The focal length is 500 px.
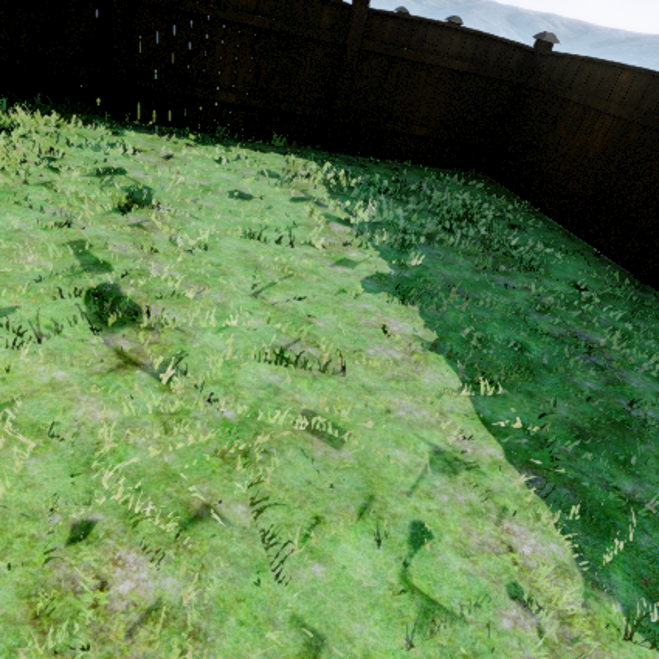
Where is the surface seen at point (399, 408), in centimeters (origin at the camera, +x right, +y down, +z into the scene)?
(42, 48, 308)

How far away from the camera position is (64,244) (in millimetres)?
3740

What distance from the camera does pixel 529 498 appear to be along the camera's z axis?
106 inches

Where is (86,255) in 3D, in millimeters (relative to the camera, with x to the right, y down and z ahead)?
(-1870, -571, 3684)

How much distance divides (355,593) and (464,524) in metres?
0.70

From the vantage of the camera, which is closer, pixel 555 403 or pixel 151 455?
pixel 151 455

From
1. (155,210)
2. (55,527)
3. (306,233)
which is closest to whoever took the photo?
(55,527)

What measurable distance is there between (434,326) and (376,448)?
154cm

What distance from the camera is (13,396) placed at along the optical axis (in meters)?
2.44

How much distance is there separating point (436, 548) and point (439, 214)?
479cm

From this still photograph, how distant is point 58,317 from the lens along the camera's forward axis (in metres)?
3.02

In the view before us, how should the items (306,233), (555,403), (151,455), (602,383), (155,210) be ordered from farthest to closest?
1. (306,233)
2. (155,210)
3. (602,383)
4. (555,403)
5. (151,455)

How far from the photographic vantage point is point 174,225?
14.6 feet

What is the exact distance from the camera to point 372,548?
2252 millimetres

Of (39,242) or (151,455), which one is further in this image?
(39,242)

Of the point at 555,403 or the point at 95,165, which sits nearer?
the point at 555,403

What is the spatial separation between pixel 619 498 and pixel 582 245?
4581 mm

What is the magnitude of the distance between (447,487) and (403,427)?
0.43m

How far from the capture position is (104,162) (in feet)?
17.4

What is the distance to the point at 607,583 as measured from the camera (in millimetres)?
2407

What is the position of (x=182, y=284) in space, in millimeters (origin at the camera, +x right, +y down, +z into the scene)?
(-1113, -340, 3656)

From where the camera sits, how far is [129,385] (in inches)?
106

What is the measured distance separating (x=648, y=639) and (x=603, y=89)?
6.64 meters
